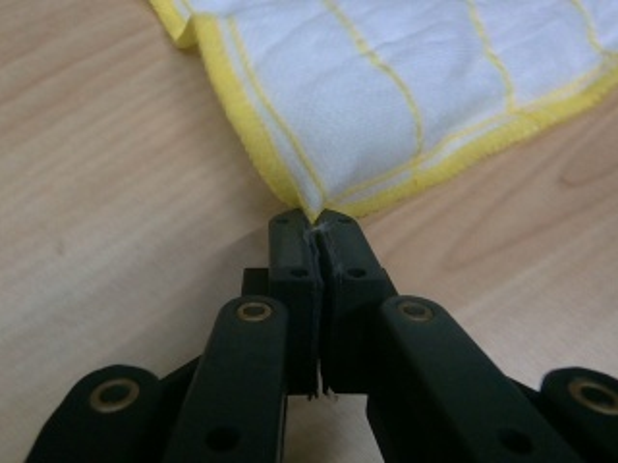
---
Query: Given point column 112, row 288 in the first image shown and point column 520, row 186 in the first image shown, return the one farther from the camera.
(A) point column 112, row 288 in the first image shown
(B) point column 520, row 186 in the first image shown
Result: B
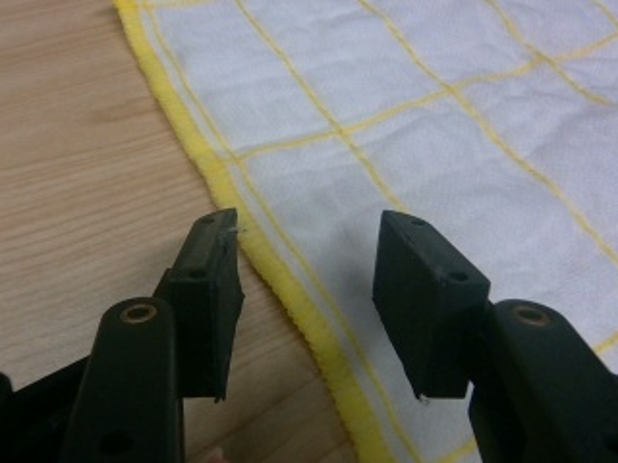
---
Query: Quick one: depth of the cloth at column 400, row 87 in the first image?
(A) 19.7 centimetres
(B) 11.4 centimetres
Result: B
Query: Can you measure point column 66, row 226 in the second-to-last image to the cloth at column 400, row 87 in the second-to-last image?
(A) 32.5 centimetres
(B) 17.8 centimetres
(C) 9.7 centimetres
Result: C
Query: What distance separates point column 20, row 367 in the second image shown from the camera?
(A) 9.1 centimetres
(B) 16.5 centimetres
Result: A
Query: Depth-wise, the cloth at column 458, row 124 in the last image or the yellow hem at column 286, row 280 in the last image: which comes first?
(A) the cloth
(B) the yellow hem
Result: B
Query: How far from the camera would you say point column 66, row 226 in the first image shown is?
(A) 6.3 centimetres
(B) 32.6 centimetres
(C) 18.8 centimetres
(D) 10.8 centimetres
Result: D
